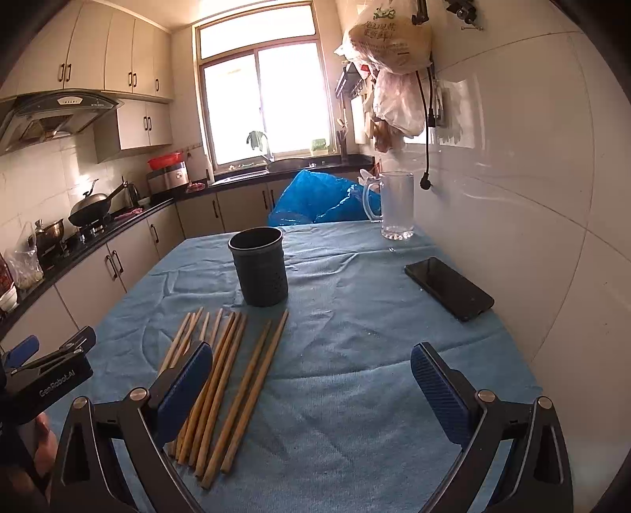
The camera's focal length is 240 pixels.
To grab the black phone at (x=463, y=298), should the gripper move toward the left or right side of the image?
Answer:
right
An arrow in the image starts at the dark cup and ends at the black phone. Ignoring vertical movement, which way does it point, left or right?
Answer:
right
